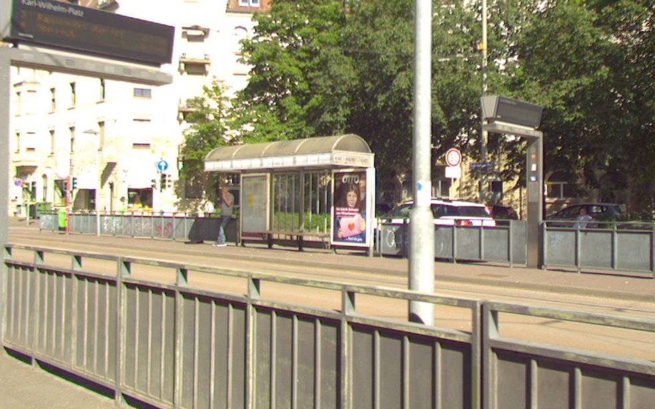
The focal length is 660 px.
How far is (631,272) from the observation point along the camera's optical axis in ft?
37.3

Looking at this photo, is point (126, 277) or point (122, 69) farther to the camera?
point (126, 277)

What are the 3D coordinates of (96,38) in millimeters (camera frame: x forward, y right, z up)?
(6629, -2250, 1582)

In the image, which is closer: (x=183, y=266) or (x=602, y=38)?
(x=183, y=266)

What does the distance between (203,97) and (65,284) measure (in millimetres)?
37501

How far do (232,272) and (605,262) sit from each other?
783 cm

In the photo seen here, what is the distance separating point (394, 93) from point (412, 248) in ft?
33.7

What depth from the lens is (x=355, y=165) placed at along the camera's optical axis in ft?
51.0

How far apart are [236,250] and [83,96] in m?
36.8

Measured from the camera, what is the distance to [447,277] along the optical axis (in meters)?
12.1

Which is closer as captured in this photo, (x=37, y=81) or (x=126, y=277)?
(x=126, y=277)

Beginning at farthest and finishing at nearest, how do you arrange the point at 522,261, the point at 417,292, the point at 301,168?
the point at 301,168
the point at 522,261
the point at 417,292

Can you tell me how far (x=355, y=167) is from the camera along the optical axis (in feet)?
51.0

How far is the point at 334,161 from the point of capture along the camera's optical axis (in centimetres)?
1514

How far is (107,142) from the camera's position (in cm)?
4857

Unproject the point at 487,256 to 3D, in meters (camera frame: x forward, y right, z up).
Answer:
(13.59, 3.35, -1.06)

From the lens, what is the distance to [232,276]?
1395 cm

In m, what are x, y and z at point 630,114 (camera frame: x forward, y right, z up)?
(18.59, 8.83, 2.55)

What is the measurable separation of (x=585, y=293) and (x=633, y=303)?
75 cm

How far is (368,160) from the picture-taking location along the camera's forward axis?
1583cm

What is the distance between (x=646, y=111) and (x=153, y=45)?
16.5 m

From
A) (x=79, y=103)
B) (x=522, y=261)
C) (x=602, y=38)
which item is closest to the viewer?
(x=522, y=261)

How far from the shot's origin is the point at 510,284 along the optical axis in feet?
36.4
